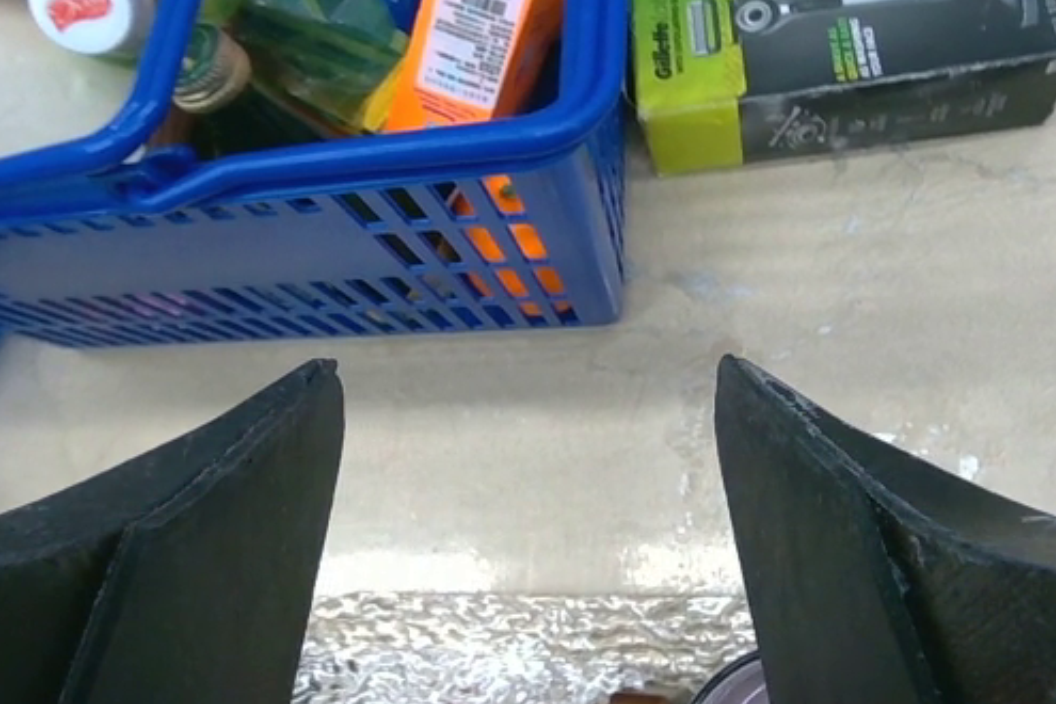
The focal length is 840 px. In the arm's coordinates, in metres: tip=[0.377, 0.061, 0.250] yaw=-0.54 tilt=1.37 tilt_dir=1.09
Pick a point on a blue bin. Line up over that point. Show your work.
Blue bin: pixel (77, 246)
Going straight down, the gripper lands at: (688, 572)
Error right in the picture ≈ -0.196 m
Error up in the picture ≈ 0.100 m
Picture right, in the arm's axes = (cos(yaw), sin(yaw)) = (cos(-0.54), sin(-0.54)) = (0.858, -0.514)
Picture up, in the arm's axes = (-sin(yaw), cos(yaw)) = (0.514, 0.858)
Move = error right * picture right + error up * picture up = -0.196 * (0.858, -0.514) + 0.100 * (0.514, 0.858) = (-0.117, 0.187) m
New position = tip + move = (0.377, 0.061) + (-0.117, 0.187) = (0.260, 0.248) m
Length of the move = sqrt((-0.117)^2 + 0.187^2) = 0.221 m
Lined up already (within 0.02 m)? 0.221 >= 0.02, so no
